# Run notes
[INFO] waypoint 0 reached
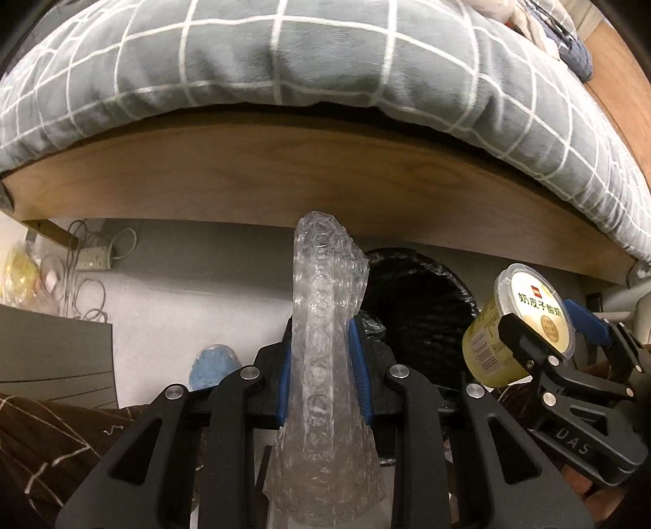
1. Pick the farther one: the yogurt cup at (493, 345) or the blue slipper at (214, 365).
blue slipper
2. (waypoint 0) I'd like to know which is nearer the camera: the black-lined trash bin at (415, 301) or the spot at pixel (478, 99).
spot at pixel (478, 99)
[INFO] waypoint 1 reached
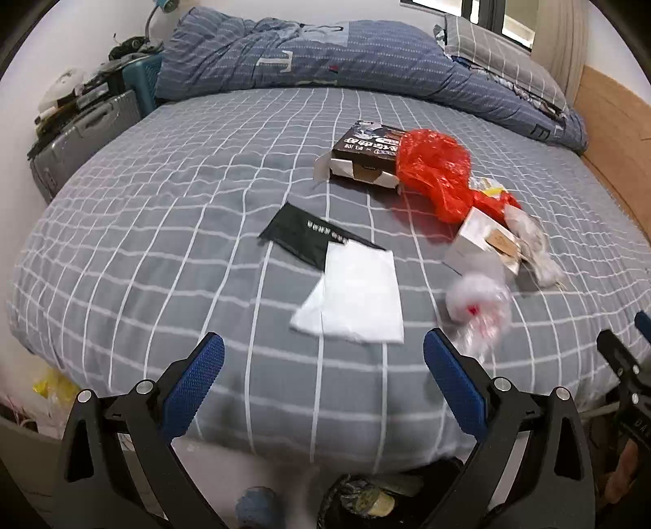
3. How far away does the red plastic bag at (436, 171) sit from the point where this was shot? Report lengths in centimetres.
23.4
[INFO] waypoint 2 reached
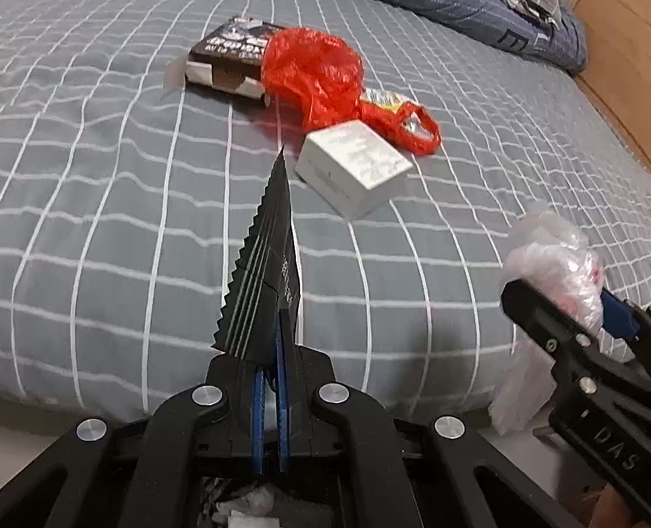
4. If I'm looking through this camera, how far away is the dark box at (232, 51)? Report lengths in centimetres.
30.2
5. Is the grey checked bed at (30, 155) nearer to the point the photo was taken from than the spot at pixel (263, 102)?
Yep
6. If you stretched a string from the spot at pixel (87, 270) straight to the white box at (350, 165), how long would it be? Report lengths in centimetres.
20.0
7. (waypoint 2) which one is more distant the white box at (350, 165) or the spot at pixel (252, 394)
white box at (350, 165)
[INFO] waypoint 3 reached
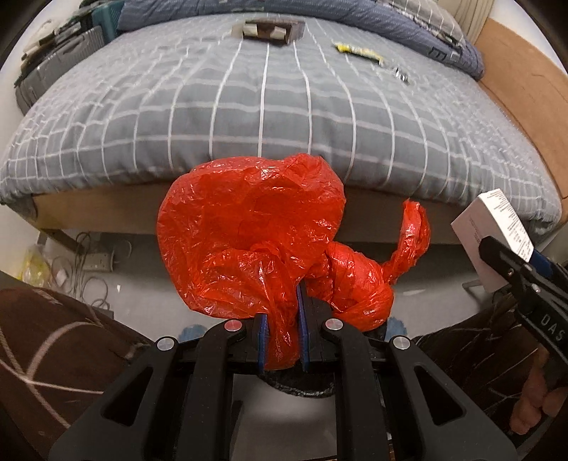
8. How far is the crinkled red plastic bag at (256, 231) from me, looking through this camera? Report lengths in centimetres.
10.0
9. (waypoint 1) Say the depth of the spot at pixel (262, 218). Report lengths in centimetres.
25.1
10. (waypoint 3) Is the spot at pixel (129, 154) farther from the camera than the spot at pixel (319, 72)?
Nope
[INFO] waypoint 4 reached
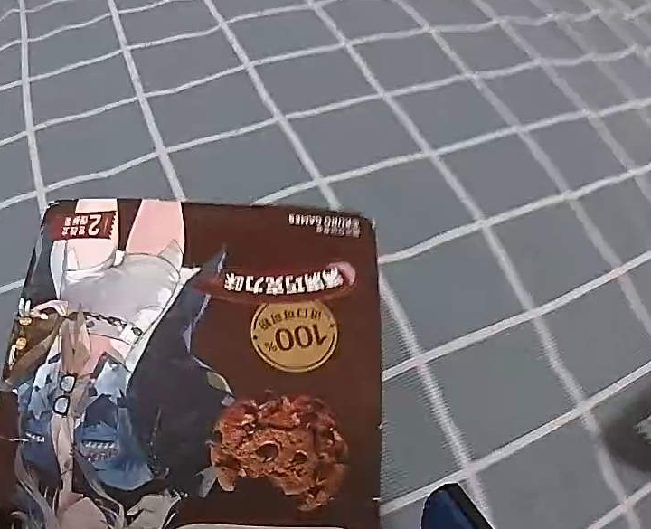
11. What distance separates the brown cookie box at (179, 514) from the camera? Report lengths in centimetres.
10.2
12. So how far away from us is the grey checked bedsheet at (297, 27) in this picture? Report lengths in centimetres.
27.1
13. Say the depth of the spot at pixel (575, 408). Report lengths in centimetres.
17.5
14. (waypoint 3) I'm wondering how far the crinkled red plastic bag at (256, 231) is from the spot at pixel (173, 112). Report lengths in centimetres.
17.9
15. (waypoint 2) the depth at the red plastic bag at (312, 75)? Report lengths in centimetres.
30.2
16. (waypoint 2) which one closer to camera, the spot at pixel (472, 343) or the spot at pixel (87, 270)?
spot at pixel (87, 270)
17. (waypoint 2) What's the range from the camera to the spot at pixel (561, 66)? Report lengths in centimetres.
102.8
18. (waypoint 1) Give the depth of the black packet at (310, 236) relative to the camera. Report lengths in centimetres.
23.0
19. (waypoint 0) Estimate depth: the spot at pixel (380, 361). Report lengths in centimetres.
8.4
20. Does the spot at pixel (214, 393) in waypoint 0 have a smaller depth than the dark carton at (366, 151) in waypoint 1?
Yep
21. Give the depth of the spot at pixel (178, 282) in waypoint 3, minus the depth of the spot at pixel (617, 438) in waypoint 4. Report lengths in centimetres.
-7.5
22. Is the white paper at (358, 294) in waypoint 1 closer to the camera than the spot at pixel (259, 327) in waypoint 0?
Yep
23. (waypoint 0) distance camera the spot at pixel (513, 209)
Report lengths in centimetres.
20.0
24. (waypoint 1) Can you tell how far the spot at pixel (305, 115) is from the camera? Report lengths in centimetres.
49.4
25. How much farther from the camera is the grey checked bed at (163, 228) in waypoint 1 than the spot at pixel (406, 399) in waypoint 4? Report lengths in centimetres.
6.7
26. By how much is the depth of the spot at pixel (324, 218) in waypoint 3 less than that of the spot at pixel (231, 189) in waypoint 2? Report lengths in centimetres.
17.2
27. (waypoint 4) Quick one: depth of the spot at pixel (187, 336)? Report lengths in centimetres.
12.4
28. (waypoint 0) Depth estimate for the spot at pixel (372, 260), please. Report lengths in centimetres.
29.8
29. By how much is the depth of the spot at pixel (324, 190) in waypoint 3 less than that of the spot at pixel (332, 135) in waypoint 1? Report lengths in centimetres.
30.5
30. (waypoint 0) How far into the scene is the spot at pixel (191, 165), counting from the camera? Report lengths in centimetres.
17.9
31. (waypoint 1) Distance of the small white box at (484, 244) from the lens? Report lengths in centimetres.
19.2
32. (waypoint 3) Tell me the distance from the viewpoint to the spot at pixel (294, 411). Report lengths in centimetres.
46.5
